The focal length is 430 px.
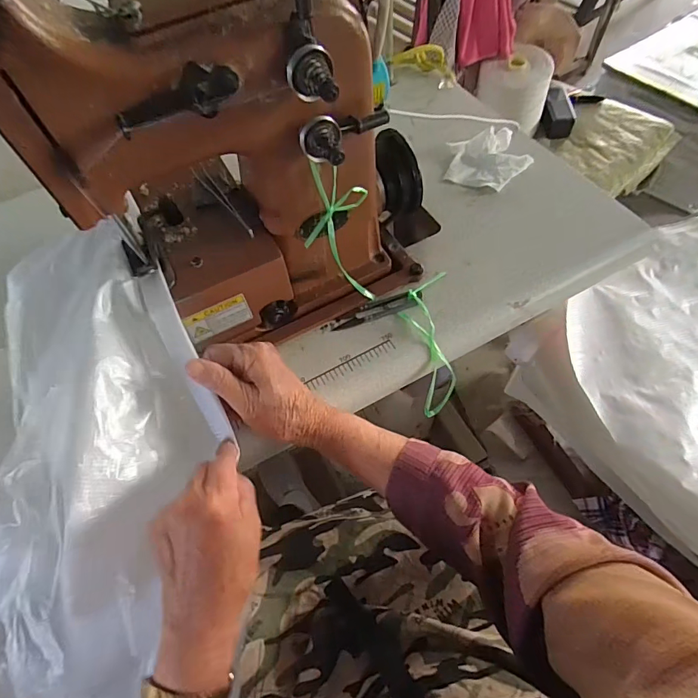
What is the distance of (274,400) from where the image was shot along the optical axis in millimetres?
353

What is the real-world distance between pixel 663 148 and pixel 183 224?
115.4 centimetres

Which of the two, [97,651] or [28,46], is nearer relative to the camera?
[28,46]

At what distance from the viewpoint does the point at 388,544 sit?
0.544 m

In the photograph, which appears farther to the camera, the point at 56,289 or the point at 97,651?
the point at 56,289

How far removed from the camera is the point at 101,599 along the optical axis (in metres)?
0.323

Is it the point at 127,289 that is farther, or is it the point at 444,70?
the point at 444,70

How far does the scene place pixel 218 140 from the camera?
1.047ft

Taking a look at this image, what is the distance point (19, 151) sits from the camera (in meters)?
0.262

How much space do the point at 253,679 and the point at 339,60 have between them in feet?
1.909

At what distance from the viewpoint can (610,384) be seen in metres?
0.575

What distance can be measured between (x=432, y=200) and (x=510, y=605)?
0.438 m

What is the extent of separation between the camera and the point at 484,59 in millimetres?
974

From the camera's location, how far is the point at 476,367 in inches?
46.10

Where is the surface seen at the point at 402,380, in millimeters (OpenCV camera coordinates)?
(55, 32, 445)

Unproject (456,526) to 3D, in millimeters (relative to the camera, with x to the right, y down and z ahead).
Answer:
(84, 139, 337)

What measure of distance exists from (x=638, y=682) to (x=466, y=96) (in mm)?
740

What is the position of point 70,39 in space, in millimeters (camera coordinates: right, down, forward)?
(-156, -173, 240)

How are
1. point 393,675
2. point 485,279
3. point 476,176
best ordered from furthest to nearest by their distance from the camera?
point 476,176 > point 485,279 > point 393,675

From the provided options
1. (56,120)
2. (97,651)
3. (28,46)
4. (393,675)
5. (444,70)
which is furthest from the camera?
(444,70)

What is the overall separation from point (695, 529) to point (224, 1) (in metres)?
0.652

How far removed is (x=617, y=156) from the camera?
994mm

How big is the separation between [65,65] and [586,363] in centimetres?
61.4
